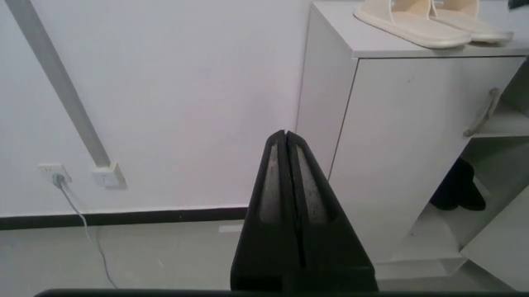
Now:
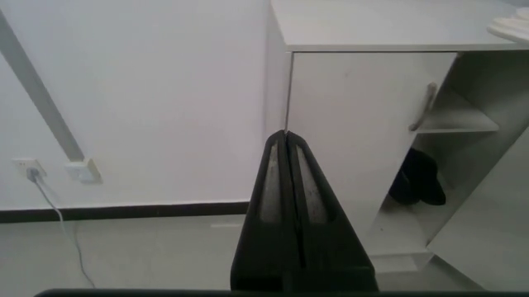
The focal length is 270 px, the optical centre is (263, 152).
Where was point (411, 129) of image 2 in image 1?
[466, 134]
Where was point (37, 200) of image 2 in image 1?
[62, 206]
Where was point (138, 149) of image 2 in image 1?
[166, 154]
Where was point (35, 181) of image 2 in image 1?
[60, 186]
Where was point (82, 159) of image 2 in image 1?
[108, 165]
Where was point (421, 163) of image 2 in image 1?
[460, 169]
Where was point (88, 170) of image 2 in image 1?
[115, 176]
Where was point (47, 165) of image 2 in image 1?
[73, 170]
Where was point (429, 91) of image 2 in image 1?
[490, 97]
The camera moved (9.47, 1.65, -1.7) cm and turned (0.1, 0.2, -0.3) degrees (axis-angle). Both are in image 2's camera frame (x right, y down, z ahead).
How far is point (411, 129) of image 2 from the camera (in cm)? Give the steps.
In image 1: (466, 134)
Lens distortion: small
Without the rotation = (466, 134) rotated by (-0.1, -0.2, 0.3) degrees = (465, 136)
Disparity in x = 465 − 411 = 54 px
Pixels from centre = 465 − 263 = 202 px
Depth = (focal length × move right − pixels from centre × move ahead) ÷ disparity = (270 × 9.47 − 202 × (-1.7)) ÷ 54 = (2556.9 − (-343.4)) ÷ 54 = 2900.3 ÷ 54 = 53.7 cm
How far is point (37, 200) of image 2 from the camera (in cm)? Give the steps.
In image 1: (62, 206)
Lens distortion: small
Without the rotation = (62, 206) rotated by (-0.1, -0.2, 0.3) degrees = (60, 206)
Disparity in x = 60 − 37 = 23 px
Pixels from centre = 60 − 263 = -203 px
Depth = (focal length × move right − pixels from centre × move ahead) ÷ disparity = (270 × 9.47 − (-203) × (-1.7)) ÷ 23 = (2556.9 − 345.1) ÷ 23 = 2211.8 ÷ 23 = 96.2 cm
